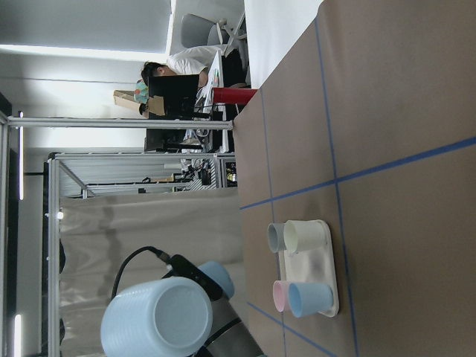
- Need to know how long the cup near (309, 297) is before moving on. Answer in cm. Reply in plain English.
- Best guess, 10.1 centimetres.
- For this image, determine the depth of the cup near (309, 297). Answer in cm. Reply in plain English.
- Around 76.2 centimetres.
